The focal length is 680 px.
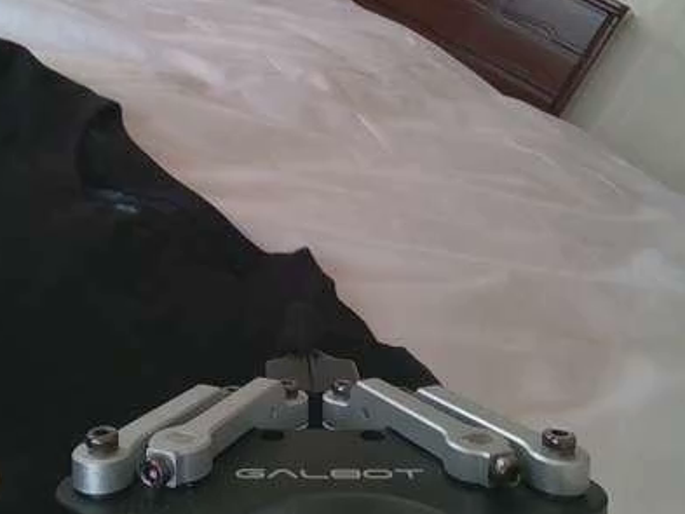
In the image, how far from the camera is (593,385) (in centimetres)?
43.5

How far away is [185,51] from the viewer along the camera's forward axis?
603 millimetres

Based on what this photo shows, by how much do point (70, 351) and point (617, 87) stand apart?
3.187 m

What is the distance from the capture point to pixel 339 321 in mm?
352

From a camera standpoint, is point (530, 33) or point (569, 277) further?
point (530, 33)

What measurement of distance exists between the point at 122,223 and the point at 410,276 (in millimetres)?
190

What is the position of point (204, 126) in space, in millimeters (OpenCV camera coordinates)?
(-102, -97, 494)

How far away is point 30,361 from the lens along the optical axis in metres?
0.244

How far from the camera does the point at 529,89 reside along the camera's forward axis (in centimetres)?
273.6

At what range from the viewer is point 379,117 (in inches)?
28.54

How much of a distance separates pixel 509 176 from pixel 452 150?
7.0 cm

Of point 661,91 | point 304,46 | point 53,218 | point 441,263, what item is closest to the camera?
point 53,218

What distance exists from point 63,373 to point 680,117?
3.221 meters

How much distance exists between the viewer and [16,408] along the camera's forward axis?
0.227 meters

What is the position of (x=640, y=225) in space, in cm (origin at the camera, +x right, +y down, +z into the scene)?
(34.4, -3.8, 82.7)

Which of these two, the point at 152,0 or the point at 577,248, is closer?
the point at 577,248

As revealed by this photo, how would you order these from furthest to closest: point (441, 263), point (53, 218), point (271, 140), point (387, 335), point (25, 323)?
point (271, 140), point (441, 263), point (387, 335), point (53, 218), point (25, 323)

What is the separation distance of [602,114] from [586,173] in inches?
92.90

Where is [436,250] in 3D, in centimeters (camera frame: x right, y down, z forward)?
(6.6, -0.5, 49.3)

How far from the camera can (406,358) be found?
362 millimetres

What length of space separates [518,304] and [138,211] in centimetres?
26.7

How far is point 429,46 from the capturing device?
4.165 ft

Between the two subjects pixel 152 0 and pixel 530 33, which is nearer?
pixel 152 0
